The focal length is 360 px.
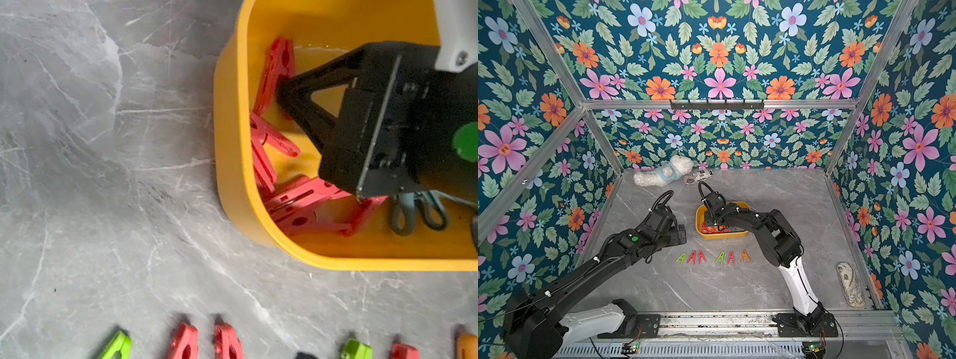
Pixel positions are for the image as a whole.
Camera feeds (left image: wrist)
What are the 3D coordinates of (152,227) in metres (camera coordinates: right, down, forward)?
(-0.058, 0.030, 0.234)

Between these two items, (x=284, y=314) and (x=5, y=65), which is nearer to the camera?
(x=5, y=65)

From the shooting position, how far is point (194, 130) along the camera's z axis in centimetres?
25.6

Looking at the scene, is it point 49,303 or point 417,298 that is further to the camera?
point 417,298

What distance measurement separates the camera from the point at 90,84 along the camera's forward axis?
22.7 centimetres

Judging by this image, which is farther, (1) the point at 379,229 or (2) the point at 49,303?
(1) the point at 379,229

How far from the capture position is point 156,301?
0.229m

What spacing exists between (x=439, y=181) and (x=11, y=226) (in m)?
0.218

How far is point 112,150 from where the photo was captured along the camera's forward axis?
0.747 ft

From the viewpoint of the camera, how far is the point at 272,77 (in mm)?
268

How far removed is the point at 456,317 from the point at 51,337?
0.957 feet

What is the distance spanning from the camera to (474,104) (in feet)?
0.556

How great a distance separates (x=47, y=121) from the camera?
21.1 cm

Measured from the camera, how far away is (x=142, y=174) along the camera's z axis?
235 mm

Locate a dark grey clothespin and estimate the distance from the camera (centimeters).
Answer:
(409, 215), 29.7 centimeters

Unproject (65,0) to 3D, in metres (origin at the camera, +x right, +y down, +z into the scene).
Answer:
(-0.120, -0.119, 0.226)

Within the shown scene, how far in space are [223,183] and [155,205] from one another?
0.047 metres

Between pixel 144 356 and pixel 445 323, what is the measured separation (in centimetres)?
22.5
